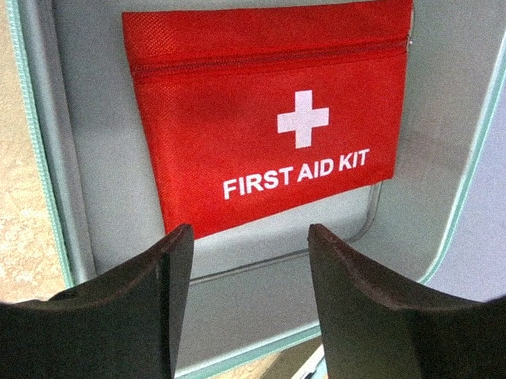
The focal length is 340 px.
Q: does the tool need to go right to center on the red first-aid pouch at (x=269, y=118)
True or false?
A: true
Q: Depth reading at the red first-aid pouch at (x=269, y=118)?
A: 208 millimeters
